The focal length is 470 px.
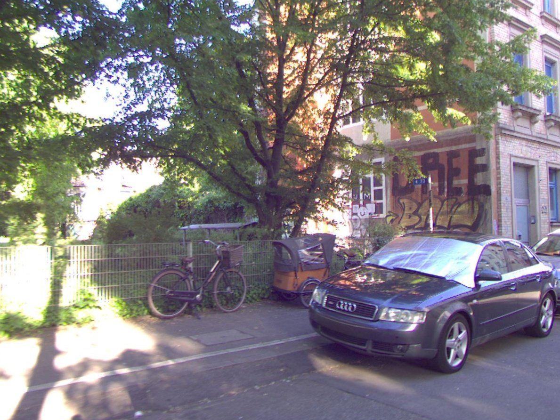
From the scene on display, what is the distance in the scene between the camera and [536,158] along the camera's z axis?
15.9 m

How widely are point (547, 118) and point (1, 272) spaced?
1671cm

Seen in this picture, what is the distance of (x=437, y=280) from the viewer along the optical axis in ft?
18.2

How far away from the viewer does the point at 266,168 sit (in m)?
12.2

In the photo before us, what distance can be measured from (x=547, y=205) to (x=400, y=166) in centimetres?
479

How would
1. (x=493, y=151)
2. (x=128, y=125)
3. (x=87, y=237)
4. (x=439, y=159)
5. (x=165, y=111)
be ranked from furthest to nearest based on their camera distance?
(x=439, y=159), (x=493, y=151), (x=165, y=111), (x=128, y=125), (x=87, y=237)

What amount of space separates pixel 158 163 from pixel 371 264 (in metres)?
9.10

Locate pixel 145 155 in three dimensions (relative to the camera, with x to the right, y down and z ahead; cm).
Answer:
(-347, -135, 1179)

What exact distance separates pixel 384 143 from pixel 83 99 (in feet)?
32.8

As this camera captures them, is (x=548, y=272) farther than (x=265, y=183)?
No

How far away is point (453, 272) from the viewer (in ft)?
18.7

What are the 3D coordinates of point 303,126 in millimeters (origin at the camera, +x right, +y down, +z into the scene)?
(711, -2628, 15417)

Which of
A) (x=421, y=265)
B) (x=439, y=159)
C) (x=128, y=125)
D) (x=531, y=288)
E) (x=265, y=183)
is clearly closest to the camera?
(x=421, y=265)

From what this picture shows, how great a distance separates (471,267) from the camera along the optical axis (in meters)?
5.76

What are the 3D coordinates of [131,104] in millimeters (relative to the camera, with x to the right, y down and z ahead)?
(-3348, -2274, 10218)

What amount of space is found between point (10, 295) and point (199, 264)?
299 cm

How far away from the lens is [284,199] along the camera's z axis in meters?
12.8

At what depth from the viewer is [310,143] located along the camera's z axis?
42.2 ft

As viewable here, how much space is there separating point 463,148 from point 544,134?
3.15 metres

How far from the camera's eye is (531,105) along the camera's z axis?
15.2 meters

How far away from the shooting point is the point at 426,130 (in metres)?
13.6

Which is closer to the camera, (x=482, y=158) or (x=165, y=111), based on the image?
(x=165, y=111)

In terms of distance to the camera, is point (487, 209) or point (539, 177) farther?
point (539, 177)
